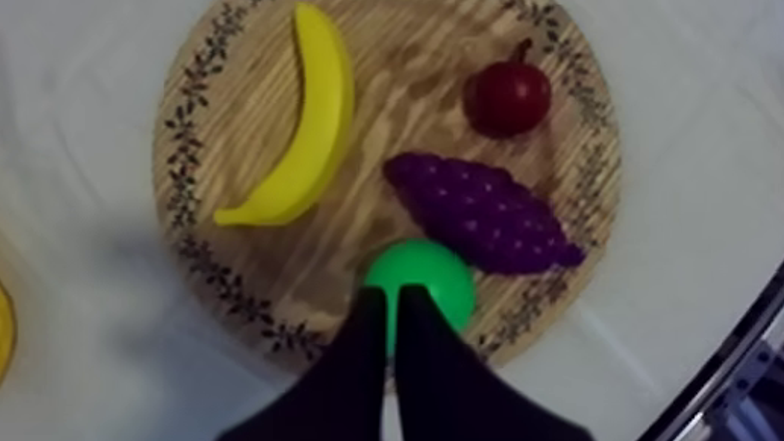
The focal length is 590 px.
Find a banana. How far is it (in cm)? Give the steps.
Position in the image: (284, 194)
Edges: (262, 225), (339, 30)
Size in the image = √((339 − 262)² + (225 − 30)²) = 210 px
Actual size ≈ 14.1 cm
Depth = focal length × actual size ÷ size in the image = 590 × 14.1 ÷ 210 = 39.6 cm
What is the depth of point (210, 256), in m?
0.40
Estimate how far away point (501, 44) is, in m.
0.41
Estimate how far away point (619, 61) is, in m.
0.42
